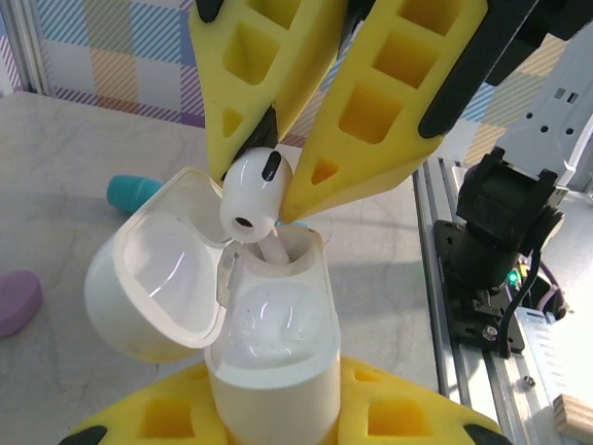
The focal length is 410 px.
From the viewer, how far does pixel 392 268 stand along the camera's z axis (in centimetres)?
47.0

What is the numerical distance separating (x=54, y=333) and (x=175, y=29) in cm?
55.1

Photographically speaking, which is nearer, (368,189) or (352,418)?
(352,418)

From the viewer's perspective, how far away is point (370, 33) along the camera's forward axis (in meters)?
0.08

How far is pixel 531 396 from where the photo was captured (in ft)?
1.17

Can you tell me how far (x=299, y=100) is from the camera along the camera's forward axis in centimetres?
10.8

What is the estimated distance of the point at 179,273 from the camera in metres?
0.07

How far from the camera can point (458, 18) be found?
0.255ft

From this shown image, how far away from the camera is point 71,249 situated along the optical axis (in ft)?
1.36

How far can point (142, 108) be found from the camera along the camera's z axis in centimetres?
77.8

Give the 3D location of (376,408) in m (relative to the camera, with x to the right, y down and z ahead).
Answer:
(0.013, 0.031, 0.068)

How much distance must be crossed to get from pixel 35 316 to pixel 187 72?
52.0 centimetres

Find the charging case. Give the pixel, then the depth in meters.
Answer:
(271, 336), 0.062 meters

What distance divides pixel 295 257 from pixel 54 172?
545mm

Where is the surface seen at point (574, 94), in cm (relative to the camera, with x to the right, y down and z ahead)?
(22.7, -10.5, 33.8)

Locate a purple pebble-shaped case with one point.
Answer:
(8, 303)

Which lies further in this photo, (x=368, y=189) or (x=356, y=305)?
(x=356, y=305)

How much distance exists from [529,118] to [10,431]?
475 millimetres

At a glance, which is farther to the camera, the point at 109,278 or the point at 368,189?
the point at 368,189
